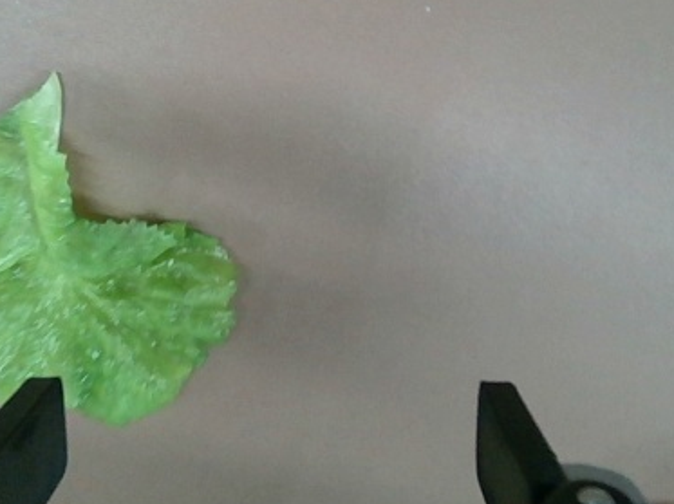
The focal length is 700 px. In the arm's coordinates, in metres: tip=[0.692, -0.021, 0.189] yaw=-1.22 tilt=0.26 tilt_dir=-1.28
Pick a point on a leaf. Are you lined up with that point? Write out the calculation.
Leaf: at (111, 306)
Where the gripper would land: (194, 247)
Gap right in the picture ≈ -0.040 m
Gap up in the picture ≈ -0.026 m
Picture right, in the arm's axes = (cos(yaw), sin(yaw)) = (cos(-1.22), sin(-1.22)) = (0.344, -0.939)
Picture up, in the arm's axes = (-sin(yaw), cos(yaw)) = (0.939, 0.344)
Move = gap right × picture right + gap up × picture up = -0.040 × (0.344, -0.939) + (-0.026) × (0.939, 0.344) = (-0.038, 0.029) m
New position = tip + move = (0.692, -0.021) + (-0.038, 0.029) = (0.654, 0.008) m
Distance to move = √((-0.038)² + 0.029²) = 0.048 m
Lined up (within 0.02 m)? 0.048 ≥ 0.02, so no
